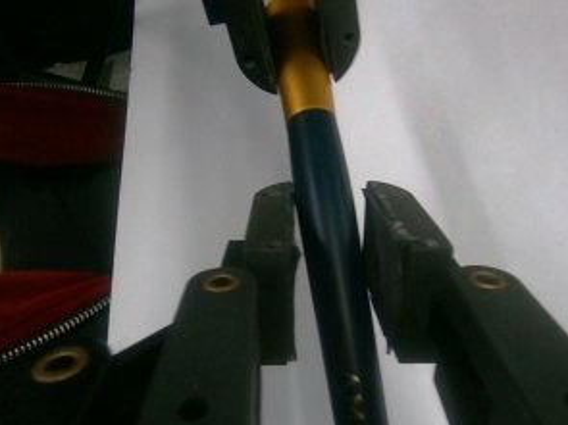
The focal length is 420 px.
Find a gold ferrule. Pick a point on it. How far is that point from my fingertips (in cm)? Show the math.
Where the fingertips would meet: at (332, 255), depth ≈ 11.2 cm
Gold ferrule: at (305, 81), depth ≈ 9.9 cm
Forward = object depth − fingertip depth = 9.9 − 11.2 = -1.3 cm
Right of the fingertips ≈ -0.8 cm
Down from the fingertips ≈ -4.2 cm
Total distance = √(forward² + right² + down²) = √((-1.3)² + (-0.8)² + (-4.2)²) = 4.5 cm
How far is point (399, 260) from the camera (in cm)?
7.6
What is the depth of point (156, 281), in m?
0.187
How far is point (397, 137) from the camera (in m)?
0.190
